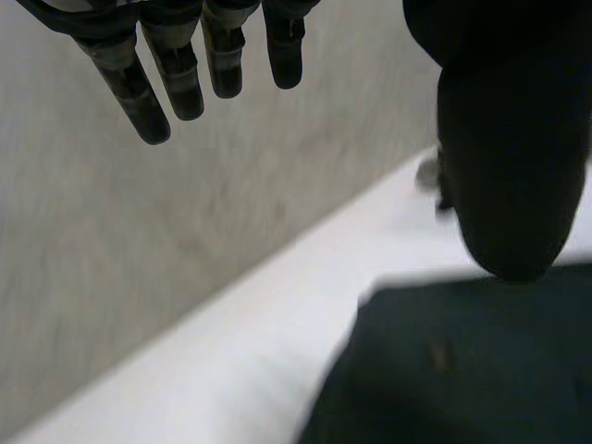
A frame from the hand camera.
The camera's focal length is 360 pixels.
viewer distance to the spot at (104, 323): 58 cm
depth at the spot at (30, 149): 52 cm
which nearer the spot at (57, 282) vs the spot at (288, 409): the spot at (288, 409)
the spot at (16, 91) observed depth: 51 cm
the spot at (207, 303) depth value: 66 cm
the spot at (301, 273) z-depth: 58 cm
